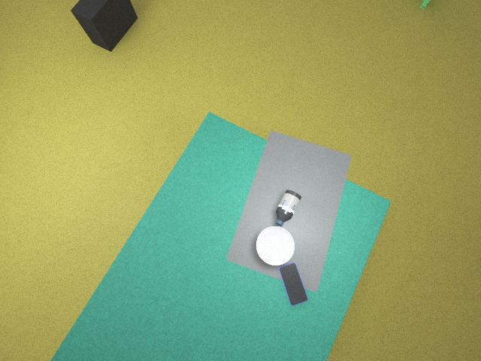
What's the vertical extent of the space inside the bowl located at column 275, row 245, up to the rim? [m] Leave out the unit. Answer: 0.04
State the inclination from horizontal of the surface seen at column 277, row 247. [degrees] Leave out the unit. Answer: 0
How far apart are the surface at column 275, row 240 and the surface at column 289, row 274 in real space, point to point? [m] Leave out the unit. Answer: 0.13
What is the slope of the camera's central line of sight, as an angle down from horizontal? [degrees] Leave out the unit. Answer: 74
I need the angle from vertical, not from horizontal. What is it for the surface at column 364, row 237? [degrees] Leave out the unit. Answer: 90
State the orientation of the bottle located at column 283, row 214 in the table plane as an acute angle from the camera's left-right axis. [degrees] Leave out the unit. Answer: 62
